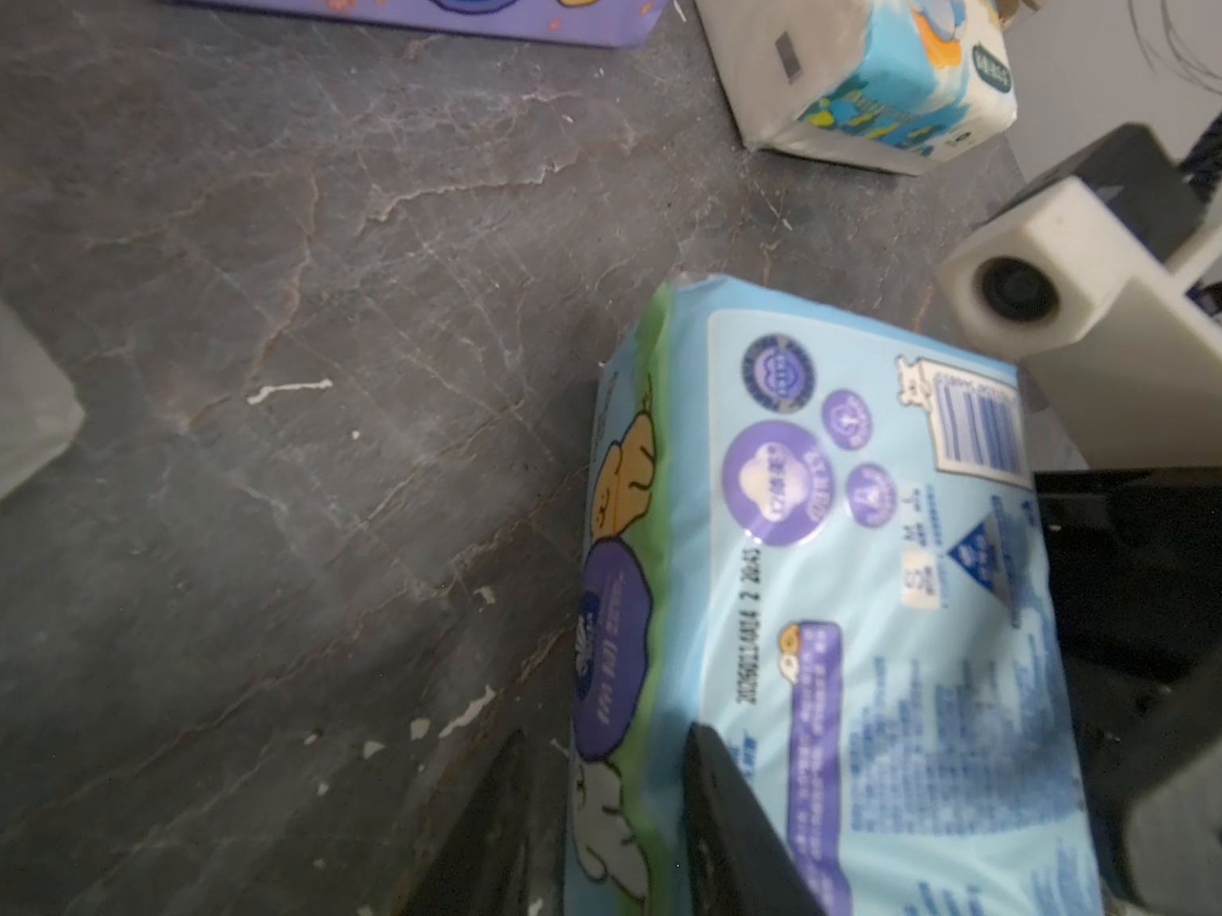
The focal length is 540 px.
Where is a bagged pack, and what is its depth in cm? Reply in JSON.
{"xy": [818, 574], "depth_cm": 10.4}
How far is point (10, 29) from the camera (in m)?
0.098
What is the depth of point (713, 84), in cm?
21.8
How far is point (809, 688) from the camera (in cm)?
9.9
